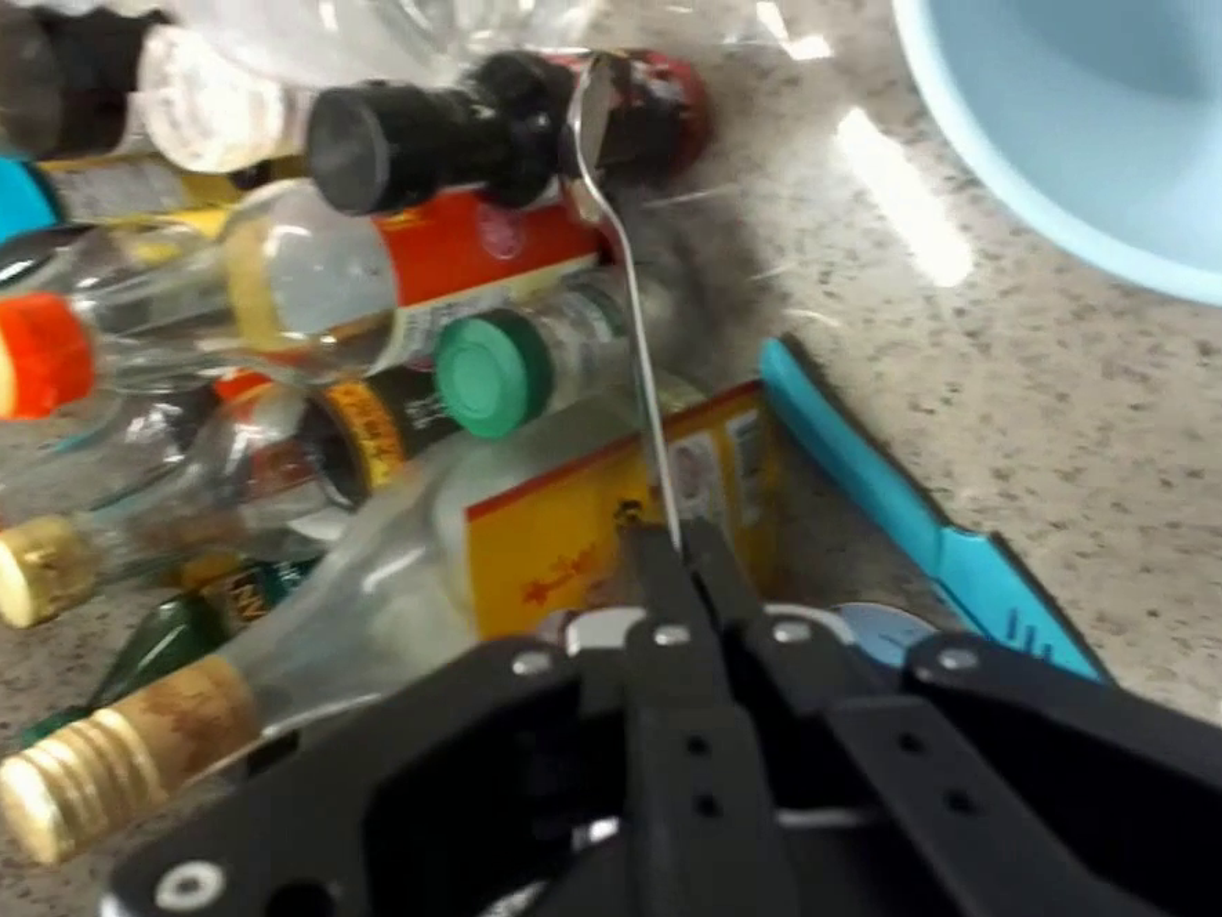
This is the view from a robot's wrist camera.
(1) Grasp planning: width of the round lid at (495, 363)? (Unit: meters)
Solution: Around 0.040 m across.
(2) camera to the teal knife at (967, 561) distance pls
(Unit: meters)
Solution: It's about 0.357 m away.
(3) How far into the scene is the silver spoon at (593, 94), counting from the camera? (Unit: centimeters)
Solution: 32.0 cm or so.
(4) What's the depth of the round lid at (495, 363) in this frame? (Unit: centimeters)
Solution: Maybe 32.7 cm.
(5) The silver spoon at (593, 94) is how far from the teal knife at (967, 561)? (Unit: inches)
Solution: approx 8.1 in
